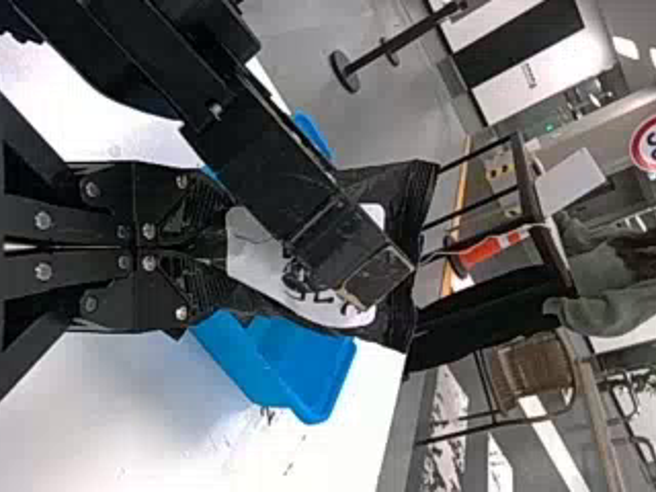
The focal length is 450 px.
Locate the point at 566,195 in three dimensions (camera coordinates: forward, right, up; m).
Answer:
(1.526, 0.866, 0.182)

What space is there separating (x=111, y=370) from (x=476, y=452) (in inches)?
109.85

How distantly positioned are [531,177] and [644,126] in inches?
70.36

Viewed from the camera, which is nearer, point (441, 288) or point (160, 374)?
point (160, 374)

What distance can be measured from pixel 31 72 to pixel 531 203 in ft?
5.11

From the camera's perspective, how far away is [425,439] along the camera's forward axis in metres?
2.17

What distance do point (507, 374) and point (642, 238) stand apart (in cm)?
103.0

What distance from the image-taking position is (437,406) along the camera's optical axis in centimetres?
245.8

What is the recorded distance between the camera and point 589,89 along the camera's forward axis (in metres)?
5.78

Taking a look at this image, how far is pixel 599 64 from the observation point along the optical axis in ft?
18.37

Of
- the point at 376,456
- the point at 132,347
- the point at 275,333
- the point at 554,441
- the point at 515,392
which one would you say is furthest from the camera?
the point at 554,441

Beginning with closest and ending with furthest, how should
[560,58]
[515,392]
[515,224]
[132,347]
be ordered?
[132,347]
[515,224]
[515,392]
[560,58]

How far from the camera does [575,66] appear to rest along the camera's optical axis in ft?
18.71

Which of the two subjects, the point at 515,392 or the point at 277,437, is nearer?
the point at 277,437

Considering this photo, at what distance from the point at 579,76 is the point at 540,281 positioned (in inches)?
212.21

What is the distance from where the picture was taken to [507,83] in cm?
608.0

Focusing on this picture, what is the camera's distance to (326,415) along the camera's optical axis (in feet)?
1.30

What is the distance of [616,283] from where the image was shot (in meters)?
1.59

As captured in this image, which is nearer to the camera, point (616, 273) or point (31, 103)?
point (31, 103)

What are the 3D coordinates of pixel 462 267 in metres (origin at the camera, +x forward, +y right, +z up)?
(3.529, 1.096, -0.176)

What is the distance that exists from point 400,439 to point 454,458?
559 mm

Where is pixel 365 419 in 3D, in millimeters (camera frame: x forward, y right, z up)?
(575, 50, -225)

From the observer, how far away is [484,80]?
243.56 inches
